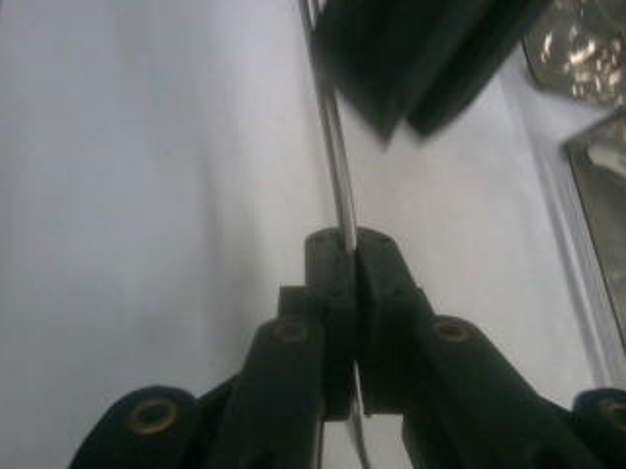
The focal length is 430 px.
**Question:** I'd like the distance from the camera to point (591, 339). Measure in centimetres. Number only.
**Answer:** 19.4

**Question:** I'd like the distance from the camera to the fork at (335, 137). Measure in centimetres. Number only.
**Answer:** 10.4

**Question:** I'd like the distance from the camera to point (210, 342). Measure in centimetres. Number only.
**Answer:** 11.9

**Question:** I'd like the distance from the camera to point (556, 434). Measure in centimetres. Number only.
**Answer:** 4.9

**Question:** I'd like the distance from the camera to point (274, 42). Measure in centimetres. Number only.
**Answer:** 16.6

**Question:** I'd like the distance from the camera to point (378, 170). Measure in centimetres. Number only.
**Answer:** 16.9

